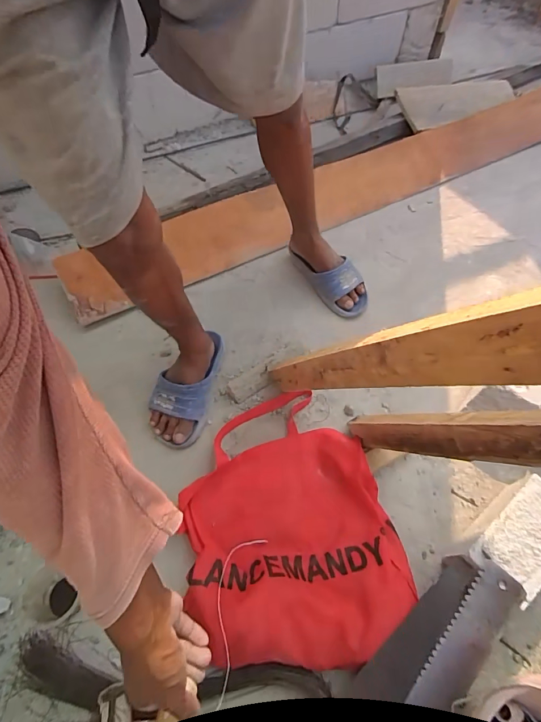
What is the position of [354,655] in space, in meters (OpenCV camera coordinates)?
(0.120, 0.423, 0.556)

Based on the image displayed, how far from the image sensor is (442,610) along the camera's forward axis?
562 millimetres

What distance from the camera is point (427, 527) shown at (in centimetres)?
69.8

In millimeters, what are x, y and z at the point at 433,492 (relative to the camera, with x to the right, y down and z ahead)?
(306, 248, 729)

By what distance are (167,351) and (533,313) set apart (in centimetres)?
75.8

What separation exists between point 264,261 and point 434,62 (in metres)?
1.086

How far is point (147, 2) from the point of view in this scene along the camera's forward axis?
1.151 feet

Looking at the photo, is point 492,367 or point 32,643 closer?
point 492,367

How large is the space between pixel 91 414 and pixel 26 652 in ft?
1.818

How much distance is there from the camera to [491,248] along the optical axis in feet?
3.495

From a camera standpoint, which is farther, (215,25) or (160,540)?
(215,25)

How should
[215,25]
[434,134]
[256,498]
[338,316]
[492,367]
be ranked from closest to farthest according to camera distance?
[492,367], [215,25], [256,498], [338,316], [434,134]

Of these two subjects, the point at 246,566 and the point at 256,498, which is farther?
the point at 256,498

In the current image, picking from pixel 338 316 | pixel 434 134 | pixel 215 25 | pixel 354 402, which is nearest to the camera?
pixel 215 25

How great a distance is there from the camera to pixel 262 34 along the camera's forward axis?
0.466 m

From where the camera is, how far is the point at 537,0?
68.86 inches

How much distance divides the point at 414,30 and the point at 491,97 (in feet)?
1.252

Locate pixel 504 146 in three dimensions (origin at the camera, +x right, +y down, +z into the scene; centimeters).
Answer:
(78.1, -71.5, 129.1)

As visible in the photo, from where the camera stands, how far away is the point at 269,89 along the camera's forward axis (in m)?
0.519

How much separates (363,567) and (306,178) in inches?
27.15

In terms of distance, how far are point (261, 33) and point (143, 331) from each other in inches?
23.26

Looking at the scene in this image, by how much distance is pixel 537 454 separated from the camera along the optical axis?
1.289ft

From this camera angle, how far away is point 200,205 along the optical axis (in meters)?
1.057
